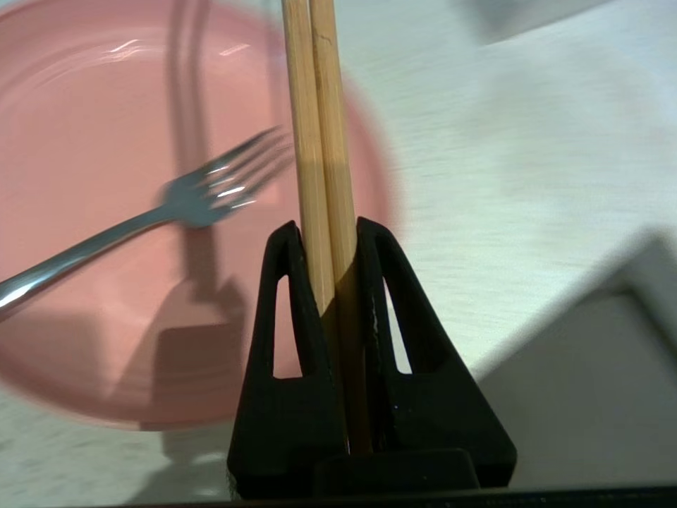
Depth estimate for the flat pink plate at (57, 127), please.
18.4 centimeters

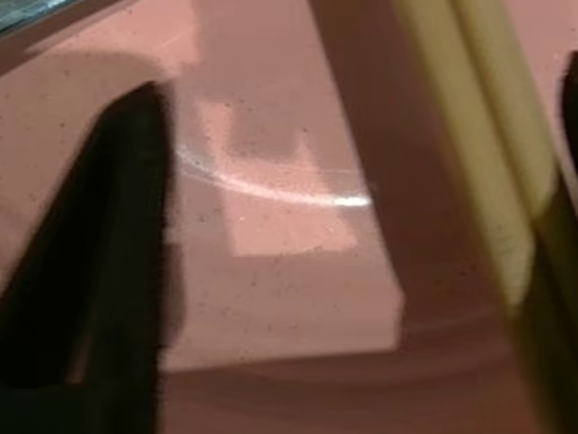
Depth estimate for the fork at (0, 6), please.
11.7 centimeters

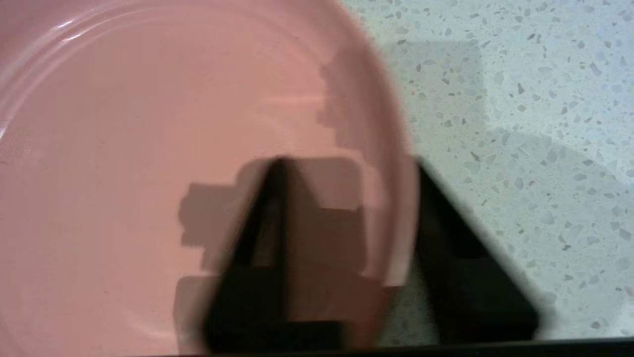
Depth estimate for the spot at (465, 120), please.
12.7 centimeters

